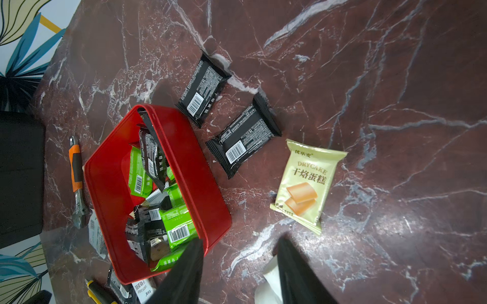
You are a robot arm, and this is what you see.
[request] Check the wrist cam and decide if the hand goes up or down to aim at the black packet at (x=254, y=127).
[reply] up
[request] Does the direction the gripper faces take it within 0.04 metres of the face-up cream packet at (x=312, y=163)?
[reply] No.
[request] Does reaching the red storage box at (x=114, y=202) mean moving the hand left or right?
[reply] left
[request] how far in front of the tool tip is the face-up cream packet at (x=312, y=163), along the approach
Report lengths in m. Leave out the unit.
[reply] 0.081
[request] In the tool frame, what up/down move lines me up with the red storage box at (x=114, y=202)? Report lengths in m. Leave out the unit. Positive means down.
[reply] +0.118
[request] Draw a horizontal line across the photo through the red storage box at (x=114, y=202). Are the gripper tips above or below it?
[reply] Below.
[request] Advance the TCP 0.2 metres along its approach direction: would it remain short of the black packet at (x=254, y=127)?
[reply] No.
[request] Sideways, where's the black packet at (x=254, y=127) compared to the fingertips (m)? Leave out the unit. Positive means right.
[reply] +0.015
